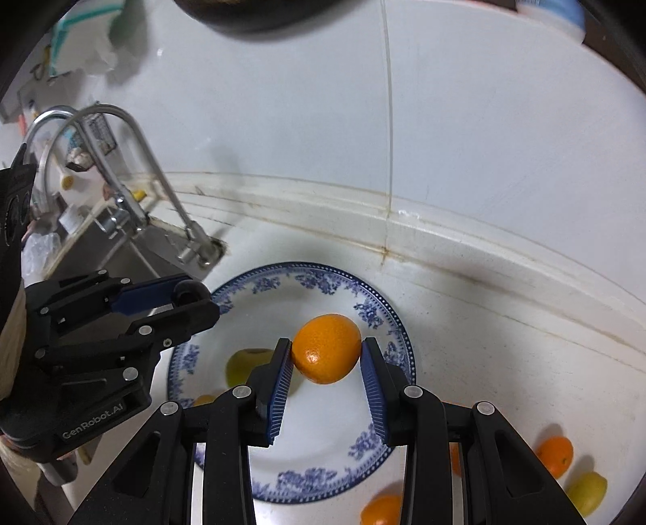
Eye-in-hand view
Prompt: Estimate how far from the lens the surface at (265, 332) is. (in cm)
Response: Looks like 22.1 centimeters.

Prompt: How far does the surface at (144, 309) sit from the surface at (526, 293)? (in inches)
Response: It comes to 13.0 inches.

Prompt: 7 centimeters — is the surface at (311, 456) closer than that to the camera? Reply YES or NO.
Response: NO

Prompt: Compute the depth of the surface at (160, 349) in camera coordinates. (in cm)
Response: 9.4 centimeters.

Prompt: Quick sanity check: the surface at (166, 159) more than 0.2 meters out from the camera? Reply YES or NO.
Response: YES

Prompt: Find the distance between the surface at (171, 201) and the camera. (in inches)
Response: Its depth is about 9.5 inches.

